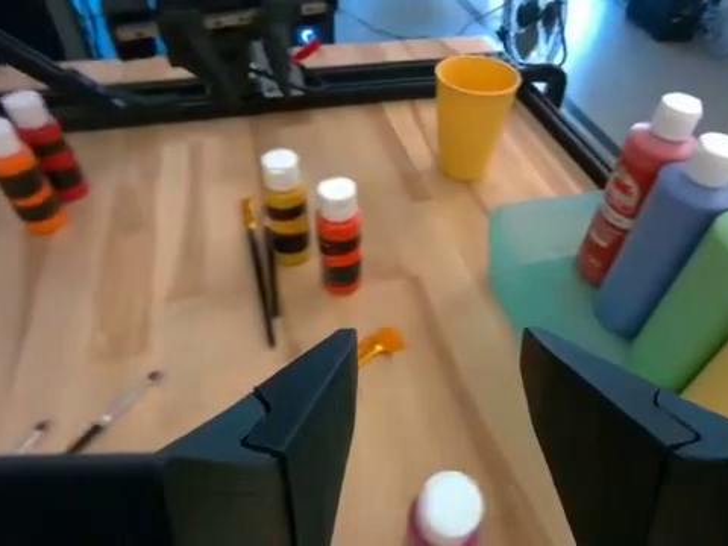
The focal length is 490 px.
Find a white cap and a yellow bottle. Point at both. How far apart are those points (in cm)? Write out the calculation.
White cap: at (452, 499), depth ≈ 20.2 cm
Yellow bottle: at (282, 190), depth ≈ 37.2 cm
Difference across the image ≈ 19.1 cm
Depth difference = 37.2 − 20.2 = 17.0 cm
Total distance = √(difference across the image² + depth difference²) = √(19.1² + 17.0²) = 25.6 cm
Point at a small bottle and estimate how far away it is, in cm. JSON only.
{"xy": [695, 191], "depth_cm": 29.6}
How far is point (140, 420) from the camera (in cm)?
31.9
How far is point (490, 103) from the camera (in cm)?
45.0
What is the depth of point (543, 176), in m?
0.532
